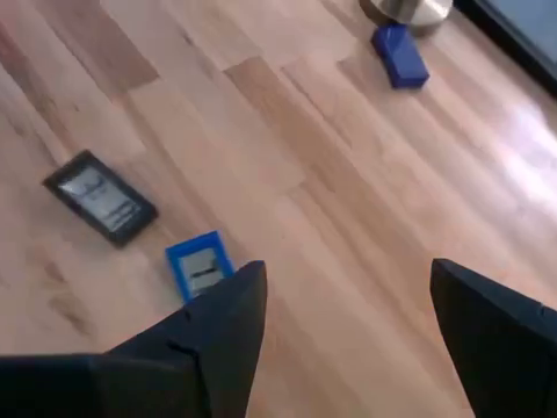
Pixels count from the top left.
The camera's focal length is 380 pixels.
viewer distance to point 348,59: 13.7 in.
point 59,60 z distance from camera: 12.1 in.
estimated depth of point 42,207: 10.3 in.
